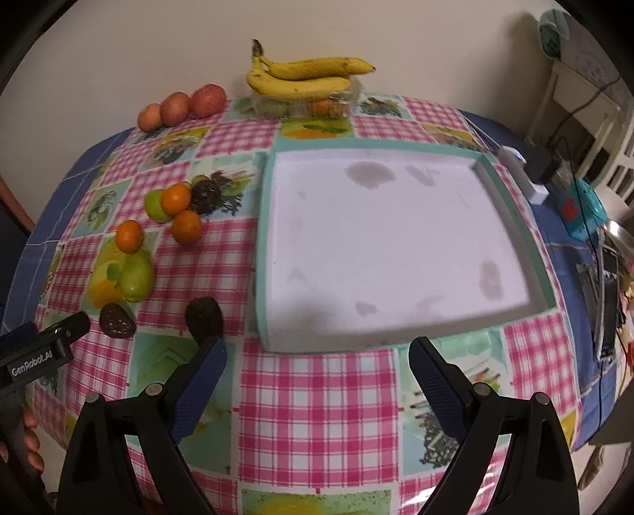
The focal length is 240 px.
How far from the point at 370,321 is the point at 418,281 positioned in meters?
0.060

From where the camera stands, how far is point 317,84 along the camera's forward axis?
0.300 m

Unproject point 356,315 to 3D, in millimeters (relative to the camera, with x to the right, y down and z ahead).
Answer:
(34, 36, 198)

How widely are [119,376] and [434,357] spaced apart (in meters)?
0.268

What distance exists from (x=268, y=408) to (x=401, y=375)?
0.356 ft

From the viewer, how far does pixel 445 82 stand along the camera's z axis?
36.6 cm

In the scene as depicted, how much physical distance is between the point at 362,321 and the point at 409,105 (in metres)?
0.462

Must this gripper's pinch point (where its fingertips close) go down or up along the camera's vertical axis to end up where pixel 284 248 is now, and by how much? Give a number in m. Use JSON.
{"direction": "up", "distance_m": 0.059}

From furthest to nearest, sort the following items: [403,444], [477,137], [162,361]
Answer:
[477,137], [162,361], [403,444]

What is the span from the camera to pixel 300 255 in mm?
224

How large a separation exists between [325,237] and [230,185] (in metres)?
0.148

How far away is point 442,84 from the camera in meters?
0.371

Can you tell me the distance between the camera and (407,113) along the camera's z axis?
0.375 metres

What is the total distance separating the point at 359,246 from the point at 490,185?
225 millimetres

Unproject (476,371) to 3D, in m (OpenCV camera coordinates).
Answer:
(0.143, 0.088, 0.169)

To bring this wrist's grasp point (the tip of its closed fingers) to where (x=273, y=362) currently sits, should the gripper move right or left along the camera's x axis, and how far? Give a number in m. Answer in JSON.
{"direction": "left", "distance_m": 0.035}

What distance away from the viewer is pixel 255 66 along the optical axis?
28.8cm

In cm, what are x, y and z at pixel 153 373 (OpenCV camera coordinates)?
(-15.0, 9.4, 17.4)

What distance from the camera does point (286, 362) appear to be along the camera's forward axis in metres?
0.183

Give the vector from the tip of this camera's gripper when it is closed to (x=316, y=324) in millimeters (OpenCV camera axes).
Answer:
(-1, 6, 66)

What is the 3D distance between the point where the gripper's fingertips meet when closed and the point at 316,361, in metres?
0.064

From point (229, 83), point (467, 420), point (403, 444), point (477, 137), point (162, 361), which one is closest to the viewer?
point (467, 420)

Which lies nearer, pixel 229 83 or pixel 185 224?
pixel 185 224

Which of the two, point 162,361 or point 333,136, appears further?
point 333,136

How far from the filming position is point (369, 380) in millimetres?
174

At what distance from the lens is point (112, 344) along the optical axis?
0.184 m

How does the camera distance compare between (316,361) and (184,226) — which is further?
(184,226)
